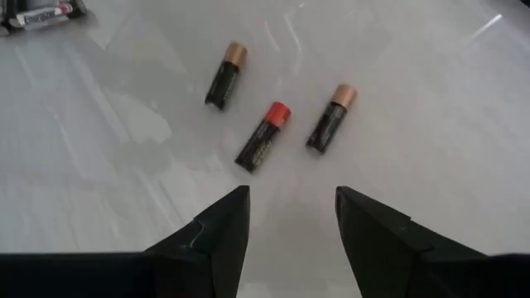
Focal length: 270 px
What lateral and vertical jog brings the TCP onto the line toward the small battery located at x=234, y=60 in centimeters? Round it. Reply in plain English.
3 cm to the left and 5 cm up to line up with the small battery located at x=234, y=60.
What lateral and vertical jog brings the TCP onto the line toward the black-and-red battery located at x=26, y=15 in centimeters? Round it. Reply in plain English.
21 cm to the left and 8 cm up to line up with the black-and-red battery located at x=26, y=15.
How far must I push the gripper forward so the fingertips line up with the small battery located at x=234, y=60 in centimeters? Round it. Reply in plain English.
10 cm ahead.
Does the dark battery located at x=249, y=160 lie closer than 3 cm to the tips of the claw? Return a boolean.
False
Tell me the along-axis distance from the gripper's tips to the black-and-red battery located at x=26, y=15. In centimeters, please. Round it. Reply in plain English.
Approx. 15 cm.
